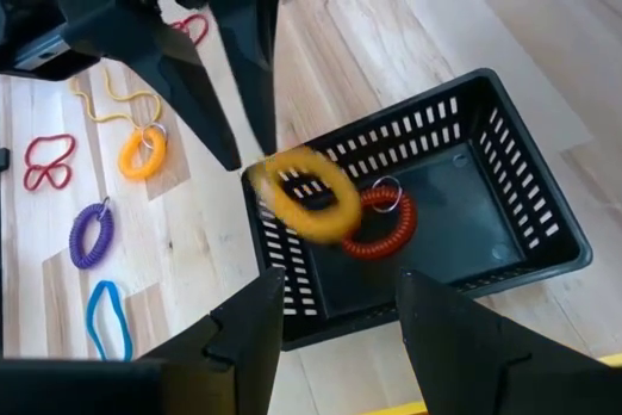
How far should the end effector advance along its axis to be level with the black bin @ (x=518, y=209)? about 108 millimeters
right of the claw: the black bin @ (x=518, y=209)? yep
